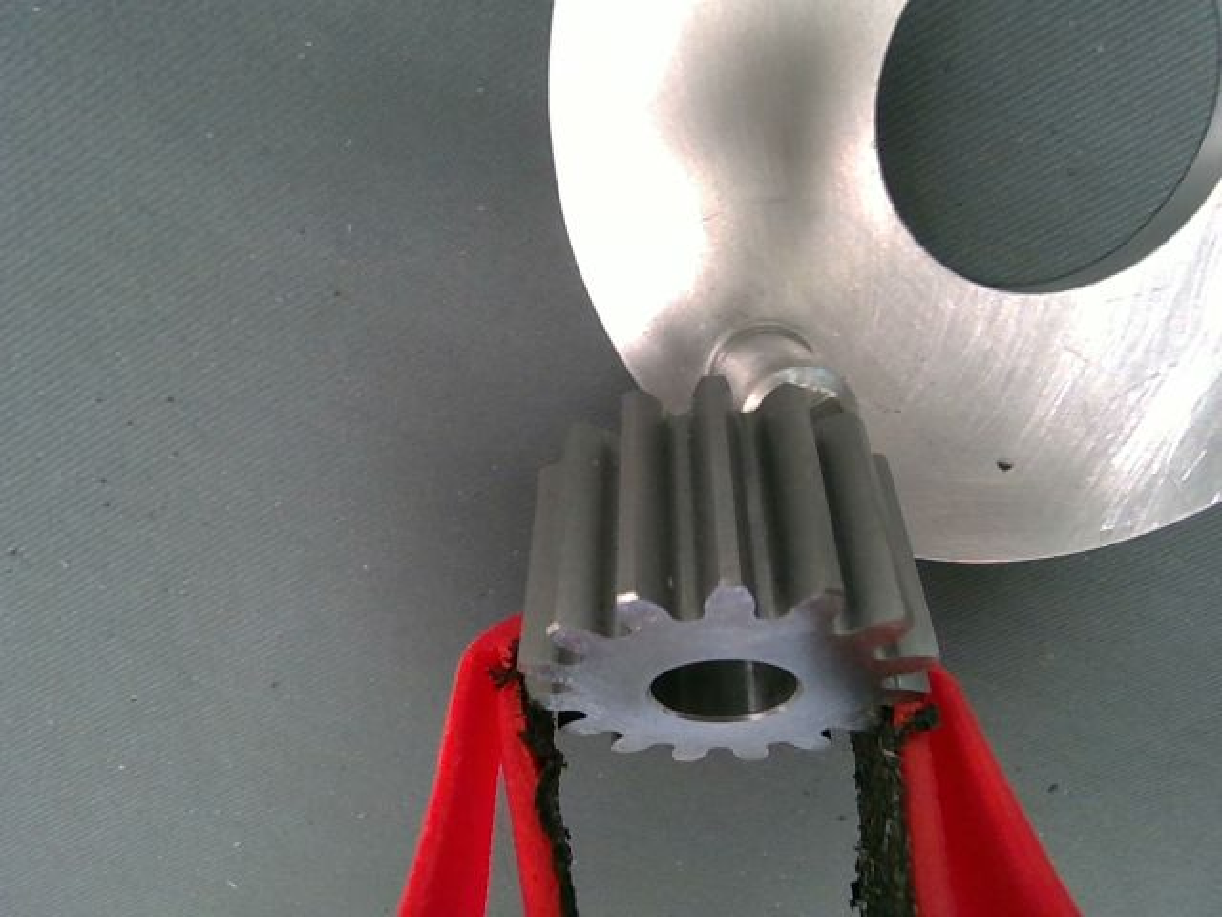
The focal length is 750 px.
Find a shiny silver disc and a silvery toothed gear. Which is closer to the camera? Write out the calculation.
Shiny silver disc: at (1041, 419), depth ~ 11.2 cm
Silvery toothed gear: at (722, 593), depth ~ 6.6 cm
Comparison: 6.6 < 11.2
Closer: silvery toothed gear
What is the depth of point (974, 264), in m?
0.11
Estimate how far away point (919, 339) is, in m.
0.11
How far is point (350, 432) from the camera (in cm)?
11.8
